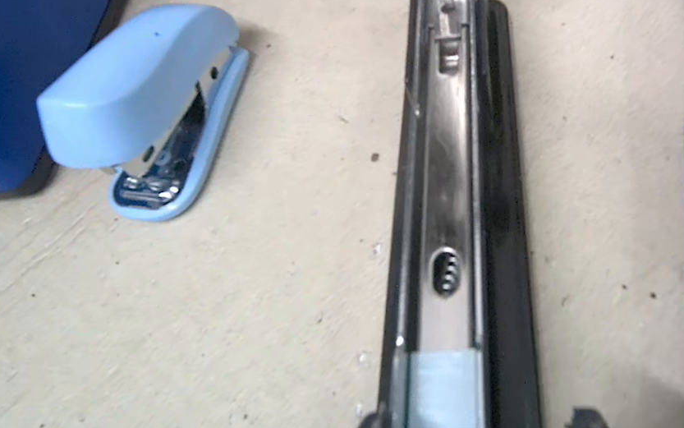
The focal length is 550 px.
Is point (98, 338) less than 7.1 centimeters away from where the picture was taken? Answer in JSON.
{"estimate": false}

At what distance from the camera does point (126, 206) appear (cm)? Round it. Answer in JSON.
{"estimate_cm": 18}

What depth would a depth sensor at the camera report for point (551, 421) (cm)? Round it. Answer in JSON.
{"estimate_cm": 12}

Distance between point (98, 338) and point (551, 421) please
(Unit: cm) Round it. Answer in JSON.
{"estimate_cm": 12}

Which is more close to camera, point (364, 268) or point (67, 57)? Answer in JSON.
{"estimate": "point (364, 268)"}

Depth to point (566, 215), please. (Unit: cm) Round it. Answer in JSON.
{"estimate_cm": 14}

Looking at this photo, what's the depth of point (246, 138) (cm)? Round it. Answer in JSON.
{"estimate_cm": 18}

